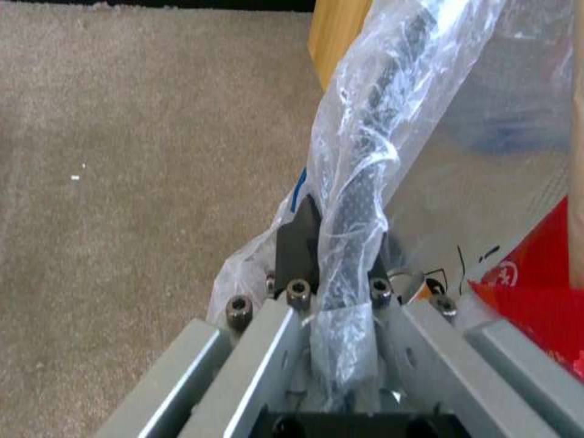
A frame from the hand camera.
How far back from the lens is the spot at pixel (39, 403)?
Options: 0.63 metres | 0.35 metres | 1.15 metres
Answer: 0.35 metres
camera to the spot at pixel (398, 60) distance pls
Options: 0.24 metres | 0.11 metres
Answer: 0.11 metres
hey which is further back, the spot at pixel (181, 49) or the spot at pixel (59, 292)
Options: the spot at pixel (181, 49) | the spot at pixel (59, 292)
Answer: the spot at pixel (181, 49)
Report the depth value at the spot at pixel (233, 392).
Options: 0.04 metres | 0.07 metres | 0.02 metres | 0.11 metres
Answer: 0.07 metres
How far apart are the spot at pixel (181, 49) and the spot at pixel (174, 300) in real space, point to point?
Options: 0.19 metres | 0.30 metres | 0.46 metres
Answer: 0.46 metres
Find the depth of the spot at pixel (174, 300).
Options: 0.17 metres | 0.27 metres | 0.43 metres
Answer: 0.43 metres
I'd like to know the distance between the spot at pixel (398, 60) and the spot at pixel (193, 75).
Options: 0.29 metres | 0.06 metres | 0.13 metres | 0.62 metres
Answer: 0.62 metres
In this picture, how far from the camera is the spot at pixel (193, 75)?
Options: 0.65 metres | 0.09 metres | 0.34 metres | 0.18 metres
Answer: 0.65 metres
